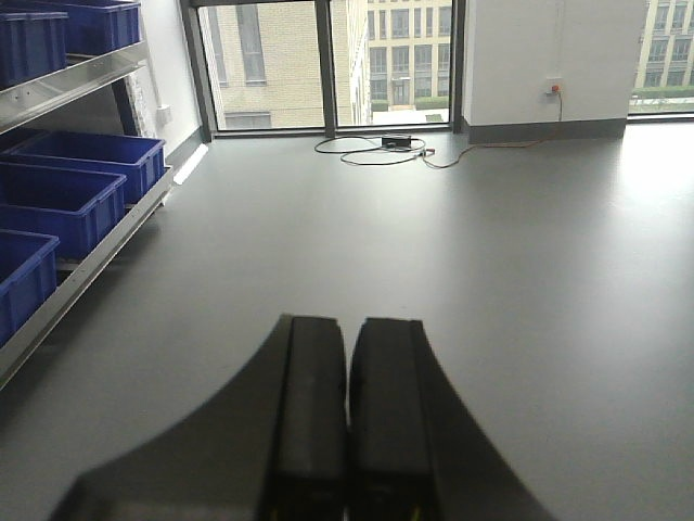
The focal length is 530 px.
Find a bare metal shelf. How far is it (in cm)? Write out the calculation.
Pixel: (65, 91)
Opposite edges: (65, 68), (77, 99)
Size in pixels = sqrt((77 - 65)^2 + (99 - 68)^2) = 33 px
Physical size: about 10.2 cm
Distance = focal length * physical size / size in pixels = 530 * 10.2 / 33 = 163.8 cm
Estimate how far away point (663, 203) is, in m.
2.18
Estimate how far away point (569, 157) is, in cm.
271.0
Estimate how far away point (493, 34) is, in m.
2.77
